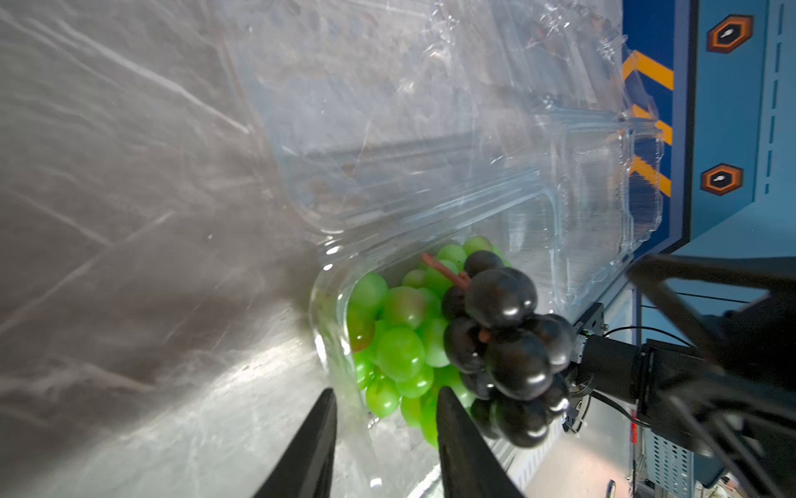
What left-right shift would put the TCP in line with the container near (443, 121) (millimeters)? right 38 mm
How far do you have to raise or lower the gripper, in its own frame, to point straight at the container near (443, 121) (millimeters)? up 72 mm
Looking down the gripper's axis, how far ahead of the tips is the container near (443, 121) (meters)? 0.148 m
